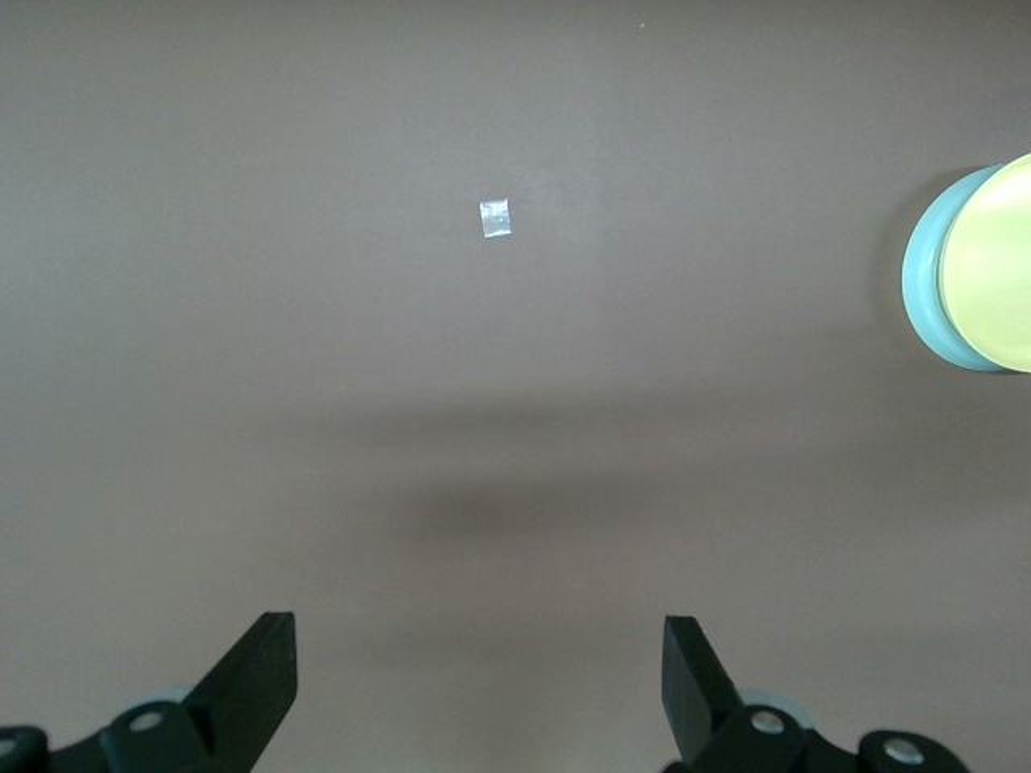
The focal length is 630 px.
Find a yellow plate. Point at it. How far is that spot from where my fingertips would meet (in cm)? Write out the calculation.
Where the fingertips would meet: pixel (481, 629), depth ≈ 16.4 cm
Yellow plate: pixel (986, 253), depth ≈ 48.8 cm
Forward = object depth − fingertip depth = 48.8 − 16.4 = 32.4 cm
Right of the fingertips ≈ 37.8 cm
Down from the fingertips ≈ -17.3 cm
Total distance = √(forward² + right² + down²) = √(32.4² + 37.8² + (-17.3)²) = 52.7 cm
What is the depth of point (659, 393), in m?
0.571
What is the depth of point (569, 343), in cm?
56.2
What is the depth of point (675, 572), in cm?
60.2
